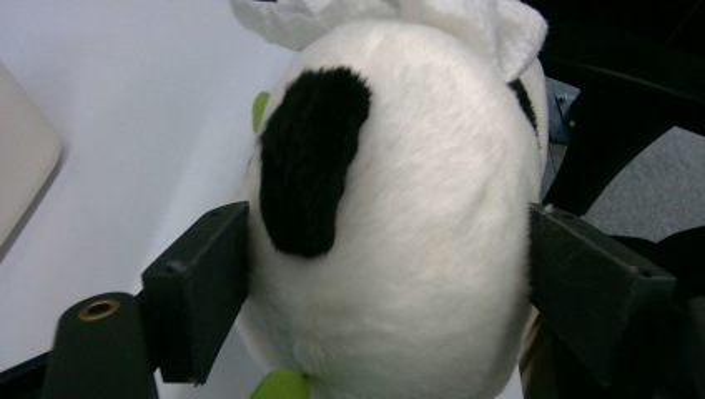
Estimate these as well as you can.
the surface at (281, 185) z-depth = 8 cm
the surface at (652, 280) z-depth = 6 cm
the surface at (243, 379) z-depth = 20 cm
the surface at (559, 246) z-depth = 8 cm
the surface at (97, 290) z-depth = 22 cm
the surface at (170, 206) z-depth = 25 cm
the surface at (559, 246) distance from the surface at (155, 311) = 8 cm
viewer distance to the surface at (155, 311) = 7 cm
